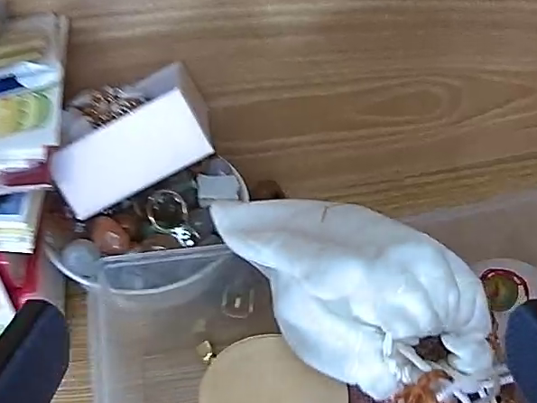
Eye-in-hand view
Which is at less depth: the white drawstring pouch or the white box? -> white drawstring pouch
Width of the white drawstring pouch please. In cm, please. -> 5.5
